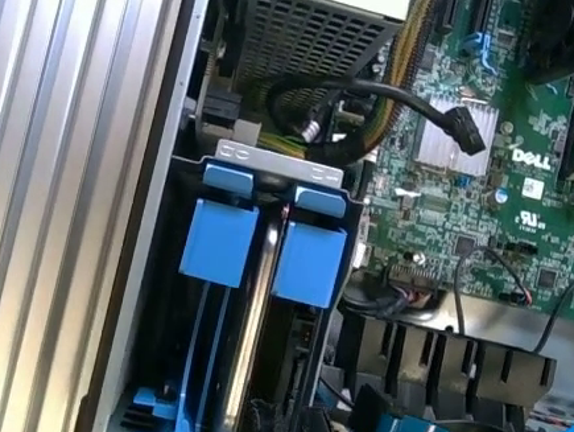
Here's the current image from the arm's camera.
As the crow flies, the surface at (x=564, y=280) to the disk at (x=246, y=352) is two hundred fifty-two millimetres.
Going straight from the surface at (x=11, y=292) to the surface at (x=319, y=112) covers two hundred twenty-three millimetres.
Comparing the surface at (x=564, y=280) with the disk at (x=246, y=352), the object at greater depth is the surface at (x=564, y=280).
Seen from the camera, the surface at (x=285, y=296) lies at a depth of one hundred seventy-eight millimetres.
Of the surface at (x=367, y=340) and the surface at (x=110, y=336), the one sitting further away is the surface at (x=367, y=340).
